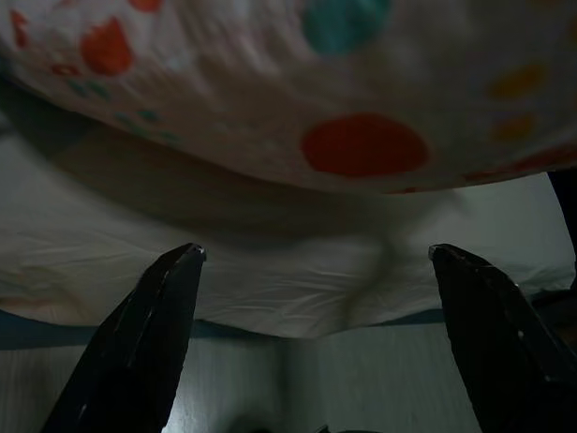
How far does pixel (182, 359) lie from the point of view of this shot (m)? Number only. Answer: 0.096
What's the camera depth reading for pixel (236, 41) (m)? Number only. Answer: 0.134
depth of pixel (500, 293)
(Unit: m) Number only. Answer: 0.080
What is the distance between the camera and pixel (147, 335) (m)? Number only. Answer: 0.073
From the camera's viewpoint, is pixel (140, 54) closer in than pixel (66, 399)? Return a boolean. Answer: false
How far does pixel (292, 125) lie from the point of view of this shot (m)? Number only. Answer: 0.158
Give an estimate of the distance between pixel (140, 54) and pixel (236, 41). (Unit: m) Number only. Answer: 0.060
